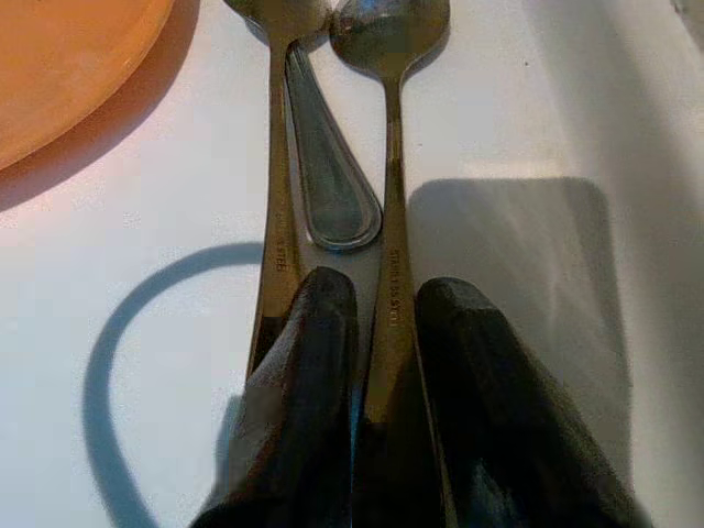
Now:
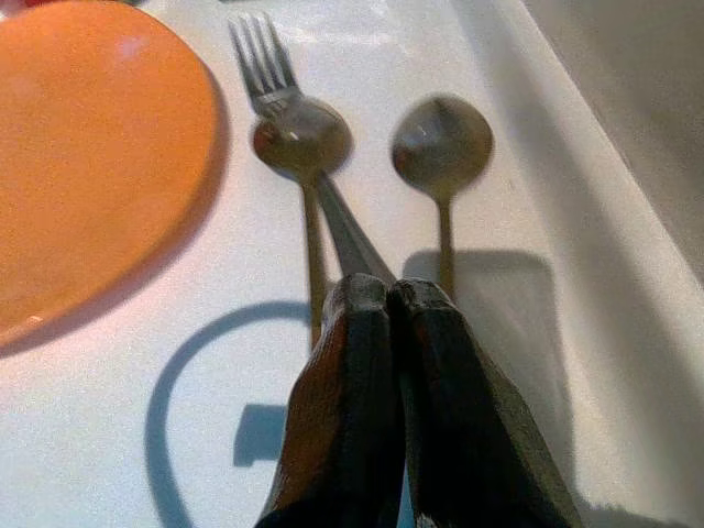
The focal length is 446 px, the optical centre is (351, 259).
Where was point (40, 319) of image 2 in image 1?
out of view
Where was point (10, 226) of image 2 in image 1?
out of view
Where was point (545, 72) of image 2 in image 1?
out of view
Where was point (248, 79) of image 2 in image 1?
out of view
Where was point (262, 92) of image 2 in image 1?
out of view
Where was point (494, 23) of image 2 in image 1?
out of view
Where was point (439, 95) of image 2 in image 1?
out of view
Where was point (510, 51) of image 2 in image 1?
out of view
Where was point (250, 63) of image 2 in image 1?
out of view
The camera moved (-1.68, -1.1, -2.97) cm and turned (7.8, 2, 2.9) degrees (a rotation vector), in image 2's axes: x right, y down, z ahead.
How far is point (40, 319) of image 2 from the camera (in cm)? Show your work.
Same point in image 1: out of view, so can't triangulate
Depth by eye ~ 14.3 cm
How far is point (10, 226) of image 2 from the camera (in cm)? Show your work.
Same point in image 1: out of view, so can't triangulate
Depth by eye ~ 18.5 cm
